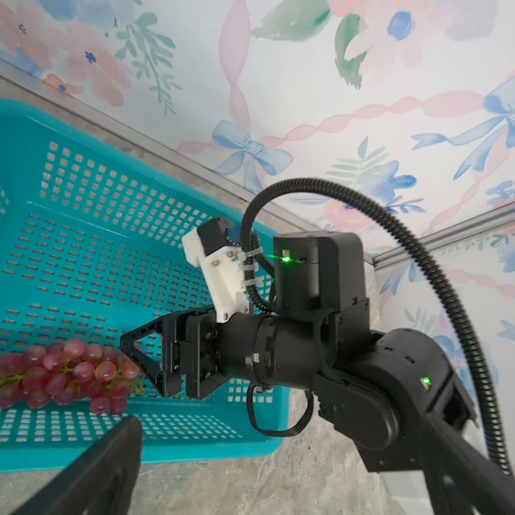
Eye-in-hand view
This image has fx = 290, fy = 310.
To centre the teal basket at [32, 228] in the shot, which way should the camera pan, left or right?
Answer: Left.
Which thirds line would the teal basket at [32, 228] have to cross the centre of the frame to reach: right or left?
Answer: Right.
